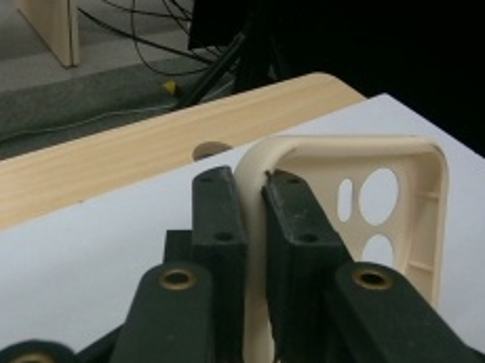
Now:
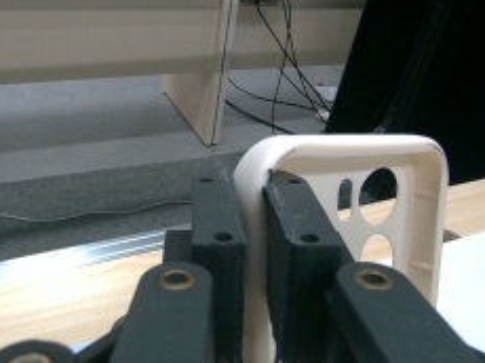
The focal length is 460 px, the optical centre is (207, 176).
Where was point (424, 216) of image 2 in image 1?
moved
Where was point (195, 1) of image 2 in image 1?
out of view
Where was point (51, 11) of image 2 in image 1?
out of view
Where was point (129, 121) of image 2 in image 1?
out of view
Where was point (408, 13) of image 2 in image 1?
out of view
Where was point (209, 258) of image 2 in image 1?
on the gripper
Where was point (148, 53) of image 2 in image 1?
out of view
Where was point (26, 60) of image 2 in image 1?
out of view
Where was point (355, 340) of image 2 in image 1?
on the gripper
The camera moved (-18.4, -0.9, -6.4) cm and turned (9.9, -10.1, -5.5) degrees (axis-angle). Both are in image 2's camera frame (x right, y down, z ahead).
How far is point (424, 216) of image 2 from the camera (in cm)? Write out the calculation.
Match in image 1: it moved, so can't triangulate
Depth ≈ 18.1 cm
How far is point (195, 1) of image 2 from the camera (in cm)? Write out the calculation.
Match in image 1: out of view, so can't triangulate
Depth ≈ 152.0 cm
